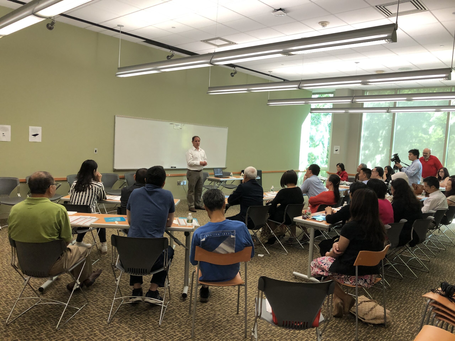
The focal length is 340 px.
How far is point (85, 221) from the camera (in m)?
3.375
